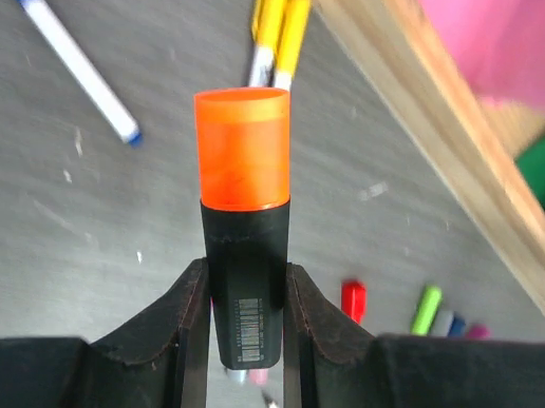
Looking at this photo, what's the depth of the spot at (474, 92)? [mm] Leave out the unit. 269
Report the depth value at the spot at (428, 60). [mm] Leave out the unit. 215
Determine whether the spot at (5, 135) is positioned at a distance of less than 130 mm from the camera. no
